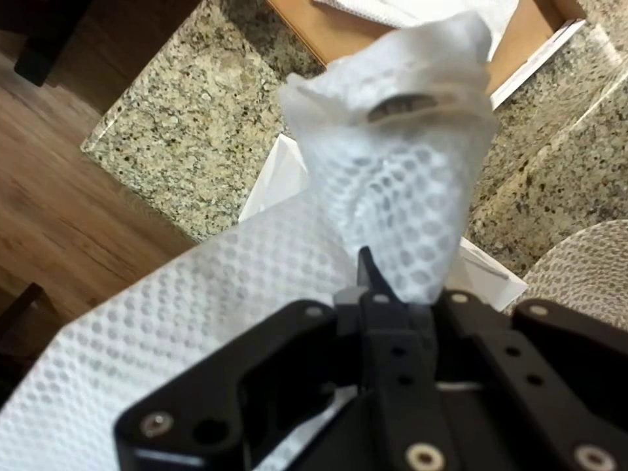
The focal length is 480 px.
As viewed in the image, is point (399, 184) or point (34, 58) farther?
point (34, 58)

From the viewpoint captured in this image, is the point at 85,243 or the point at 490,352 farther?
the point at 85,243

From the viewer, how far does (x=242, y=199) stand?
729 mm

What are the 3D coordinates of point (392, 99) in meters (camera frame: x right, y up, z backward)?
(0.021, 0.037, -0.132)

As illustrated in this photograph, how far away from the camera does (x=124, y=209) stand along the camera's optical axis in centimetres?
149.9

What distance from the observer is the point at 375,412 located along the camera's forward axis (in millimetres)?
82

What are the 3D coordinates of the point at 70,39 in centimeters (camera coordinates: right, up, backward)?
(-67.0, 54.0, -131.7)

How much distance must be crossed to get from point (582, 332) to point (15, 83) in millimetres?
1582

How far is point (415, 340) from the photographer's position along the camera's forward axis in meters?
0.102

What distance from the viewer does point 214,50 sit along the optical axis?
2.168 feet

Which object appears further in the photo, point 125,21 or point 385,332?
point 125,21

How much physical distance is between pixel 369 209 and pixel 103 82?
56.55 inches

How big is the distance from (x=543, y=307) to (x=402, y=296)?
0.036 m

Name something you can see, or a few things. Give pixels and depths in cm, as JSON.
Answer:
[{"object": "bag", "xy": [487, 279], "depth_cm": 48.9}]

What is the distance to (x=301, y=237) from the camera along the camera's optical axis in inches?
6.89

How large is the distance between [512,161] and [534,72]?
0.453 ft

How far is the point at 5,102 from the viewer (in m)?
1.350

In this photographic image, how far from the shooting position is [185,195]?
711 millimetres
